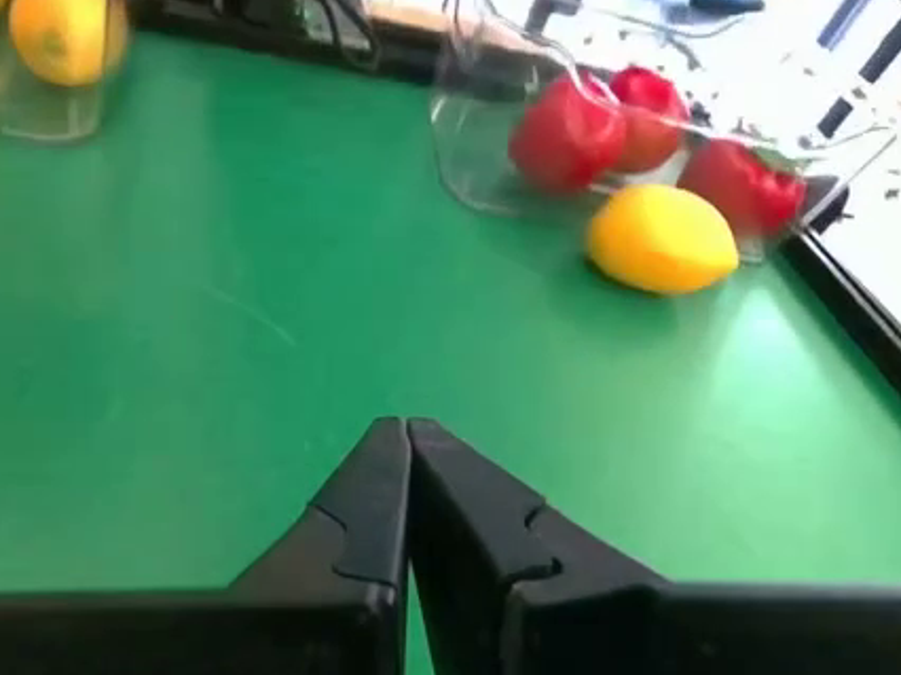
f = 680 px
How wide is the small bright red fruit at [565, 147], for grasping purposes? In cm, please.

6.2

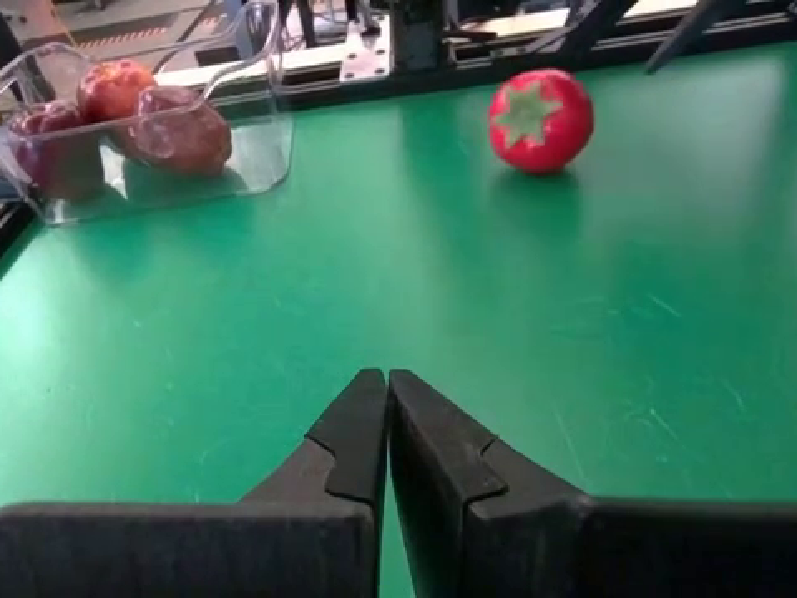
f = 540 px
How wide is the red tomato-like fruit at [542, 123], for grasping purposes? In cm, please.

6.9

